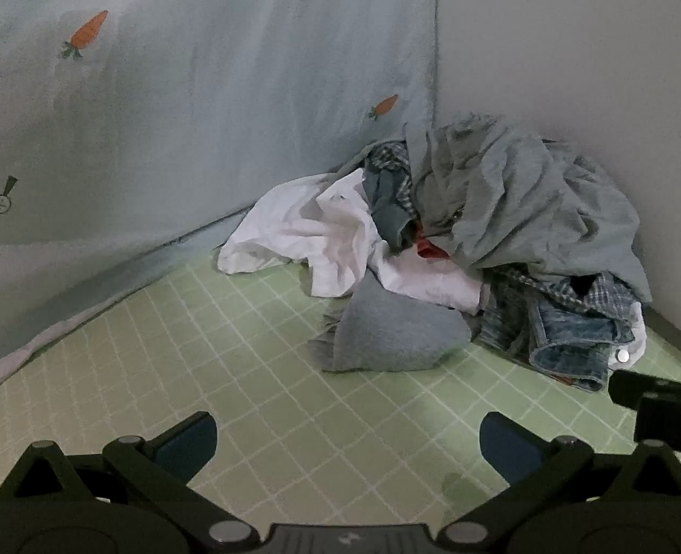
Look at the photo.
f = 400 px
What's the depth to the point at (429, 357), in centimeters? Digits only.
42.1
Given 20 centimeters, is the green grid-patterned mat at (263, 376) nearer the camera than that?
Nope
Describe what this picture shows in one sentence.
A gripper's two fingers reach in from the bottom edge toward a messy pile of clothes in the corner of a green floor with a pale grid pattern, beside a hanging cloth printed with carrots.
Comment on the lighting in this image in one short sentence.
The lighting is soft and rather dim, with muted colours.
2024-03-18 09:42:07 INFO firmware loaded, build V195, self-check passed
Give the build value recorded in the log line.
Build V195
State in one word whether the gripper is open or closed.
Open
